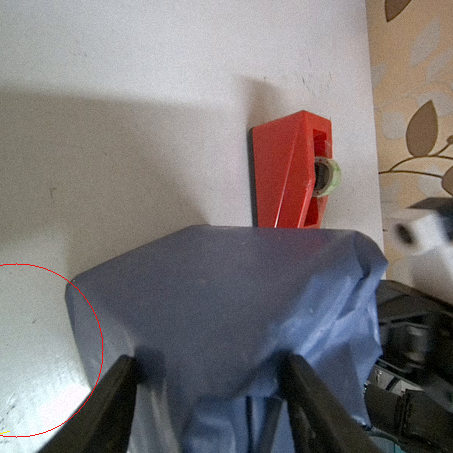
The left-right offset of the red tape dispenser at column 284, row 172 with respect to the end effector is 7 centimeters to the right.
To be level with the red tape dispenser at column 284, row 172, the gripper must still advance 18 centimeters.
